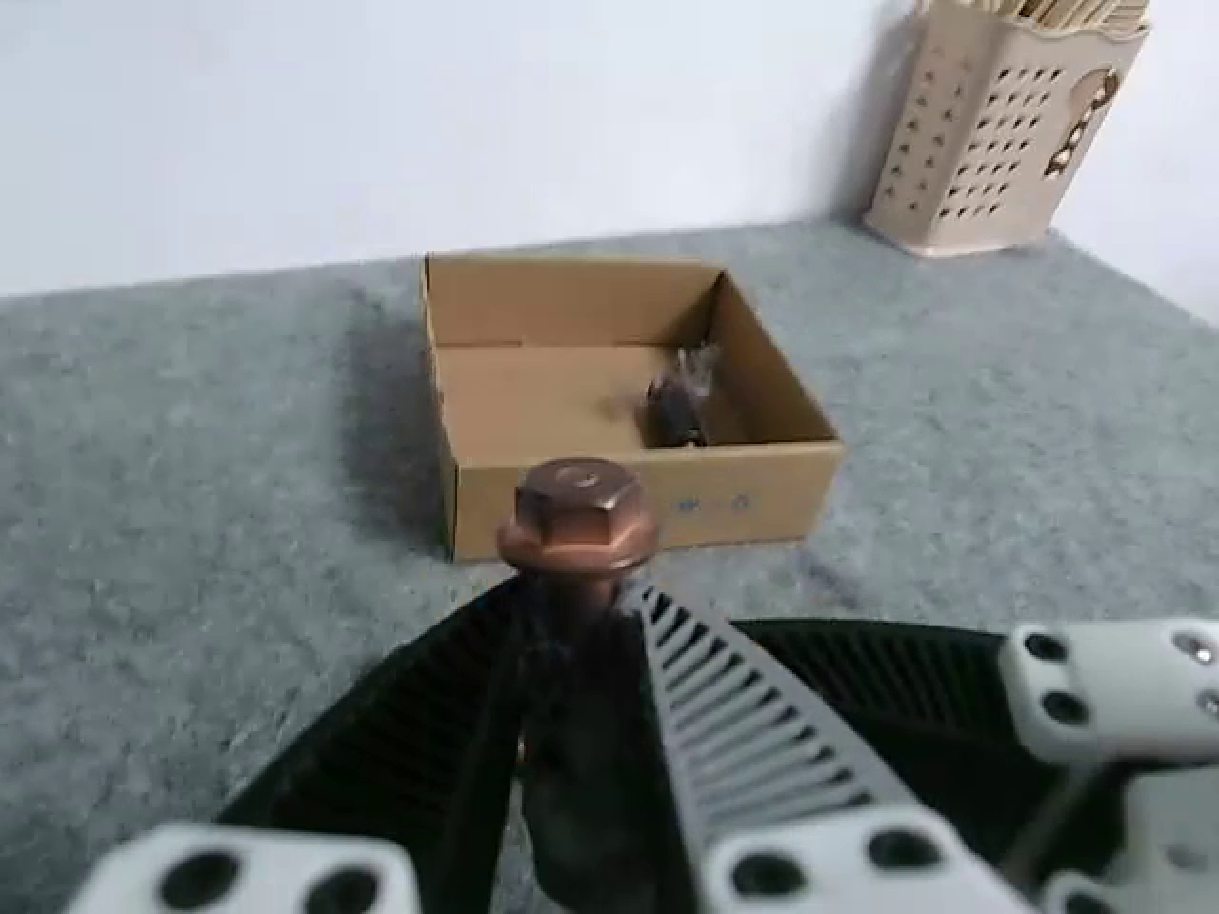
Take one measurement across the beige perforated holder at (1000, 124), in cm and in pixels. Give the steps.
Real size ~ 13.3 cm
Edge pixels: (909, 89), (1091, 145)
Size in pixels = sqrt((1091 - 909)**2 + (145 - 89)**2) = 190 px
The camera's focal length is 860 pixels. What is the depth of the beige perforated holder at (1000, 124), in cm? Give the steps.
Distance = focal length * real size / size in pixels = 860 * 13.3 / 190 = 60.2 cm
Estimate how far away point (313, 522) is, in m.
0.331
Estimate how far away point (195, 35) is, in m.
0.390
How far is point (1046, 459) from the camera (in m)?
0.436
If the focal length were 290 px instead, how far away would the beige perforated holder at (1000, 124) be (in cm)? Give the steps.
Distance = focal length * real size / size in pixels = 290 * 13.3 / 190 = 20.3 cm
